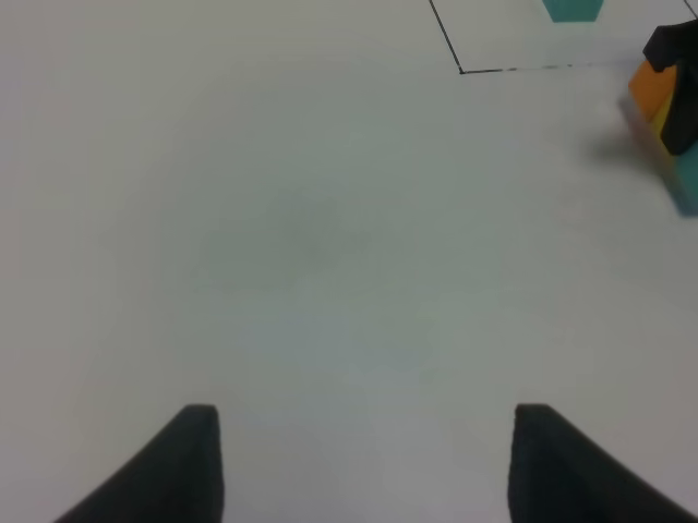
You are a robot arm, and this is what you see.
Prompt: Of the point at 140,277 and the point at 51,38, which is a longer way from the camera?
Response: point at 51,38

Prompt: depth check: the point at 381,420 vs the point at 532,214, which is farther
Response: point at 532,214

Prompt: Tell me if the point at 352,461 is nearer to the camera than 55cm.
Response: Yes.

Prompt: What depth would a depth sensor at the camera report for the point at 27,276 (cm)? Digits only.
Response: 40.3

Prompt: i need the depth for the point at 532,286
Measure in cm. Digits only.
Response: 41.9

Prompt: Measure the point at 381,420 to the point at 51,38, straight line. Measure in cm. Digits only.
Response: 39.8

